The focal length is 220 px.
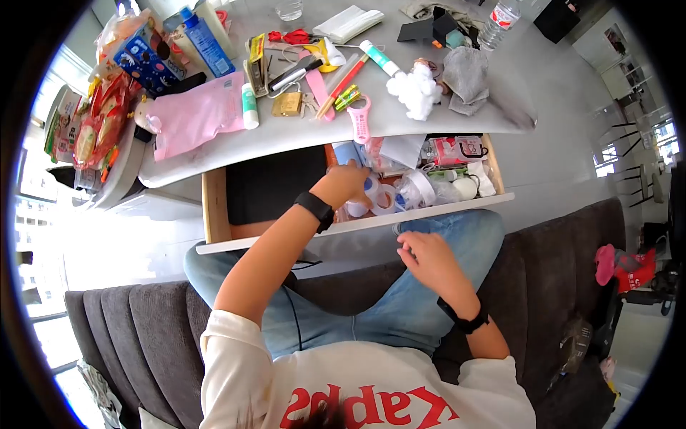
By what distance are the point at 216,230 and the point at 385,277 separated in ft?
1.402

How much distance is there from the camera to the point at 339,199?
30.6cm

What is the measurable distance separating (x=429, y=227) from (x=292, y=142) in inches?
17.48

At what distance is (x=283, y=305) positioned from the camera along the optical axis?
0.432m

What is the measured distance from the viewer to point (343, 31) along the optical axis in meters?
0.352

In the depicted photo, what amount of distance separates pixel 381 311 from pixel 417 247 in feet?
0.655

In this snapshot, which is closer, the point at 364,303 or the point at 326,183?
the point at 326,183

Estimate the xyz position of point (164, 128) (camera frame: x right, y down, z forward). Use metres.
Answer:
(-0.360, -0.173, 0.283)

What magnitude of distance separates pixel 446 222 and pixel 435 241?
0.250 m

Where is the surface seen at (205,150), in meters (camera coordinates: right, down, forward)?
(-0.275, -0.127, 0.338)

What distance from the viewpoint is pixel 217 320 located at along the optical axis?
0.182 meters

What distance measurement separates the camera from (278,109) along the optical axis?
0.337 metres

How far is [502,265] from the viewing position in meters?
0.469

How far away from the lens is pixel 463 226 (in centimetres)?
46.7

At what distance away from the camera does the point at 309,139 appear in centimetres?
34.9

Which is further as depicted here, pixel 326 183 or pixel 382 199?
pixel 382 199

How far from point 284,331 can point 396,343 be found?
22.8 centimetres

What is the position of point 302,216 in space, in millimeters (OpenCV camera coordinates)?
(-60, -1, 269)

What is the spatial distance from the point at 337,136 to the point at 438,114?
0.629ft

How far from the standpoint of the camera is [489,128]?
1.177 ft
